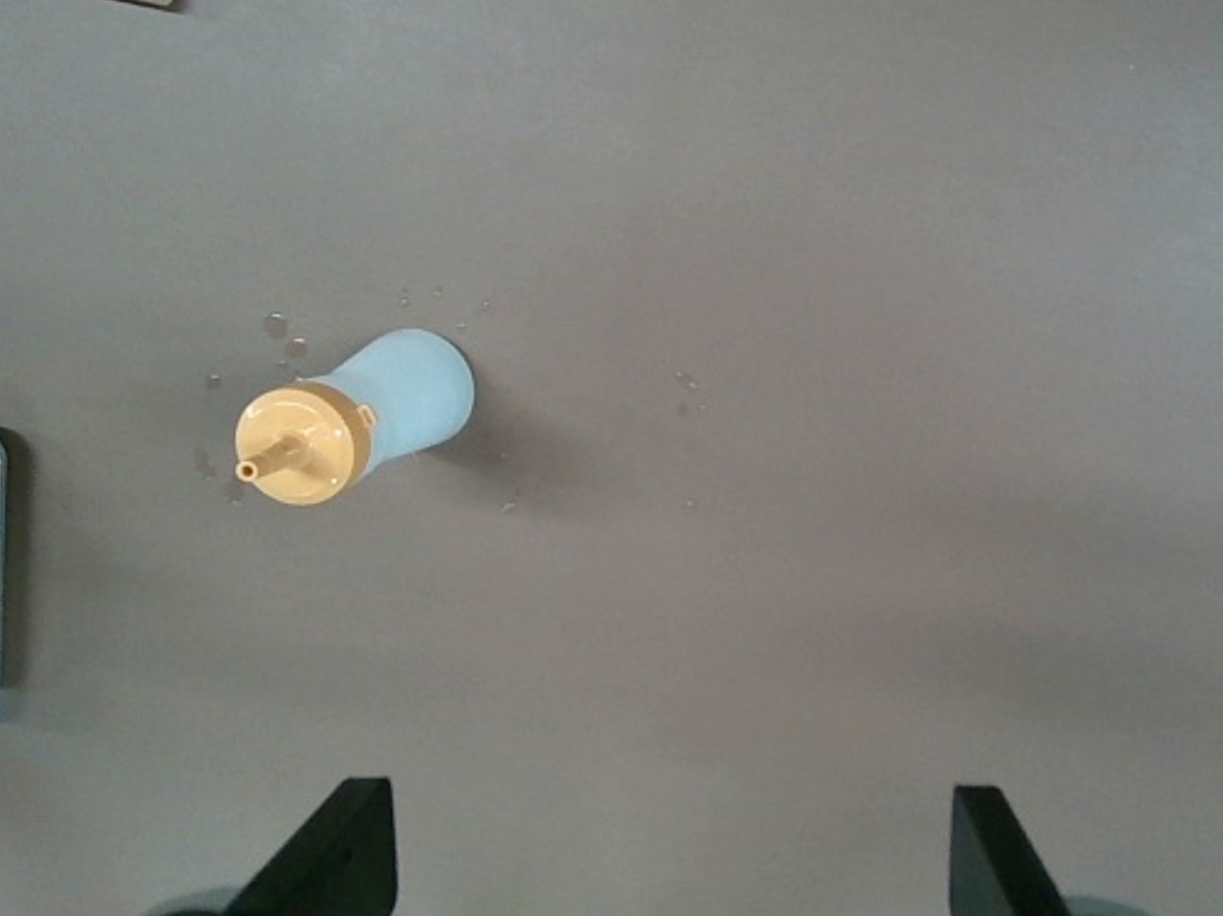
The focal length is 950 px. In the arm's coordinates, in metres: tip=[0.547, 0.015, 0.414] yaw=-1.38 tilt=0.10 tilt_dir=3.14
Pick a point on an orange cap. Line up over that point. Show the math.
Orange cap: pixel (303, 440)
Where the gripper would land: (731, 407)
Gap right in the picture ≈ -0.183 m
Gap up in the picture ≈ 0.014 m, after correcting for the viewing angle (in raw pixels, the point is below the landing spot)
Picture right, in the arm's axes = (cos(yaw), sin(yaw)) = (cos(-1.38), sin(-1.38)) = (0.190, -0.982)
Picture up, in the arm's axes = (-sin(yaw), cos(yaw)) = (0.982, 0.190)
Move = gap right × picture right + gap up × picture up = -0.183 × (0.190, -0.982) + 0.014 × (0.982, 0.190) = (-0.021, 0.182) m
Target = tip + move = (0.547, 0.015) + (-0.021, 0.182) = (0.526, 0.197) m
Length of the move = √((-0.021)² + 0.182²) = 0.183 m
Lined up to begin with (within 0.02 m)? 0.183 ≥ 0.02, so no
